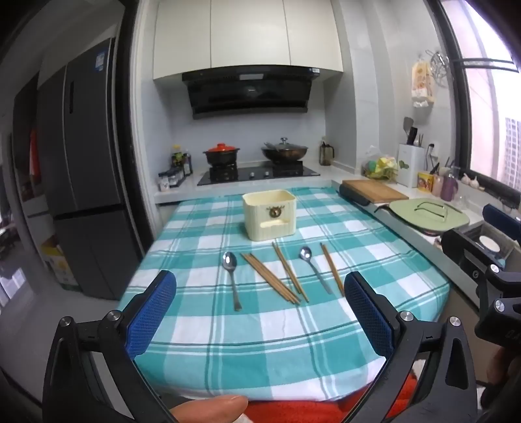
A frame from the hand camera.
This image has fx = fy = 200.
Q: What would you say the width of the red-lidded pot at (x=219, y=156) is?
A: I'd say 7.8 in.
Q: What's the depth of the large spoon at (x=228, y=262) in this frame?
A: Its depth is about 20.3 in.
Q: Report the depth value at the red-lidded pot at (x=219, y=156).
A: Somewhere near 47.1 in.
